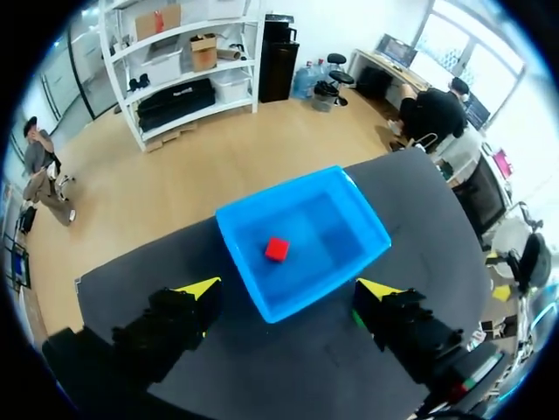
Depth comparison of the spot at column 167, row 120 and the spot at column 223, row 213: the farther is the spot at column 167, row 120.
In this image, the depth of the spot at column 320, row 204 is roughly 35 cm.
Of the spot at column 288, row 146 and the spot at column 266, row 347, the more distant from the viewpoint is the spot at column 288, row 146.
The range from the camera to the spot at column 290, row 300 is 27 cm.
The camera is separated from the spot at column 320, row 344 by 24 cm.
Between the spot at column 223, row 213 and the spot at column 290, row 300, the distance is 17 cm.
